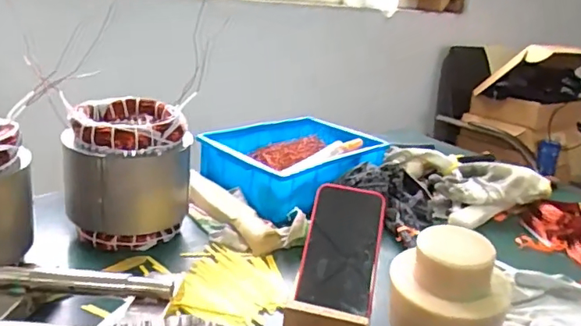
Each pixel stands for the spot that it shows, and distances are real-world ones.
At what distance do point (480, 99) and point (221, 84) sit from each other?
2.950ft

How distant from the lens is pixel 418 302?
0.50m

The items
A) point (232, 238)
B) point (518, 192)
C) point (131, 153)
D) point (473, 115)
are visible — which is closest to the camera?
point (131, 153)

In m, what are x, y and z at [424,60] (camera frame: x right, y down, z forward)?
(0.472, -0.362, 1.900)

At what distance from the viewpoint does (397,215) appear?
31.58 inches

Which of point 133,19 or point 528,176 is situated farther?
point 133,19

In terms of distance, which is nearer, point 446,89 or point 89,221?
point 89,221

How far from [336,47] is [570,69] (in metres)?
0.85

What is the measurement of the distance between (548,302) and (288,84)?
120.2 cm

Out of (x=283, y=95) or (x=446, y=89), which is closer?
(x=283, y=95)

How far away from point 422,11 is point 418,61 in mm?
169

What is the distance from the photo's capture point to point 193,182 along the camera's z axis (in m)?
0.84

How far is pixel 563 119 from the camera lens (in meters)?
1.83

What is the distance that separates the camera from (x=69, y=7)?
103.4 cm

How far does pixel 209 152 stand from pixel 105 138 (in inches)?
9.07

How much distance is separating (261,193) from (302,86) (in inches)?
39.69

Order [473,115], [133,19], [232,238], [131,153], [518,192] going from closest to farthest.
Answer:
[131,153]
[232,238]
[518,192]
[133,19]
[473,115]

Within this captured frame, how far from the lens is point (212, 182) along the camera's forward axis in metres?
0.83

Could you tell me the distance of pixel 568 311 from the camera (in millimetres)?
636

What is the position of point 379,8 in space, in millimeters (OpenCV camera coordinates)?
(278, -484, 1690)

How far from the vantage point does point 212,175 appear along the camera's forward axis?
85.0 centimetres

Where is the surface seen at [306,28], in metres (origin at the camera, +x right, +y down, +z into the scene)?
(0.048, -0.404, 1.617)

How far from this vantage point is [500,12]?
75.70 inches
